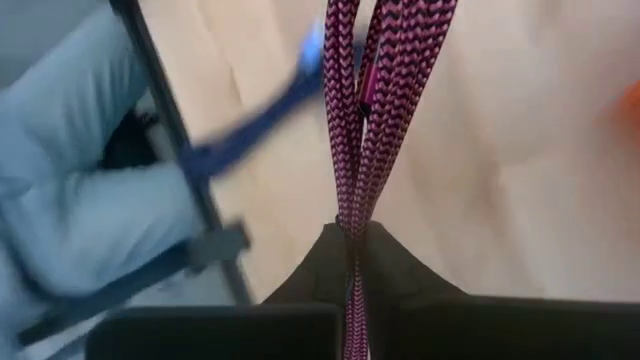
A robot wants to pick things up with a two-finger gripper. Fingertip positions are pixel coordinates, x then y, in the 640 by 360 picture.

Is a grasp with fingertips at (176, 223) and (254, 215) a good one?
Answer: No

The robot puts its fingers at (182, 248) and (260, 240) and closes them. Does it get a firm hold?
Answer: Yes

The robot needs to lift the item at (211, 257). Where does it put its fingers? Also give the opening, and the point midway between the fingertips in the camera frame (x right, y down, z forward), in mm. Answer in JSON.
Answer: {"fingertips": [[182, 259], [260, 241]], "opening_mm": 83, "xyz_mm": [-80, 56, 264]}

